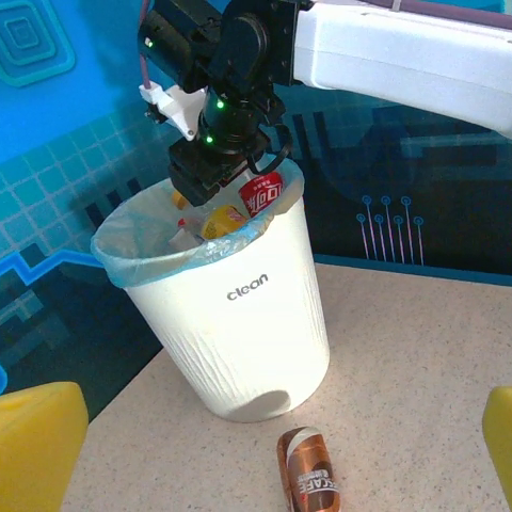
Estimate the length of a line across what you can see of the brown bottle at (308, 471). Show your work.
Real size ≈ 5.7 cm
Edges: (281, 478), (332, 466)
Size in the image = √((332 − 281)² + (478 − 466)²) = 52 px
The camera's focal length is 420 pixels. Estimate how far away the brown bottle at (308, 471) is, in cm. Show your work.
Distance = focal length × real size / size in the image = 420 × 5.7 / 52 = 46.0 cm
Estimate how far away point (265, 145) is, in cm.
45.4
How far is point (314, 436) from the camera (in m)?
0.468
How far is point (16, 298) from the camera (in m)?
0.567
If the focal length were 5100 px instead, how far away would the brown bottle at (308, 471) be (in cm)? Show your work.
Distance = focal length × real size / size in the image = 5100 × 5.7 / 52 = 559.0 cm
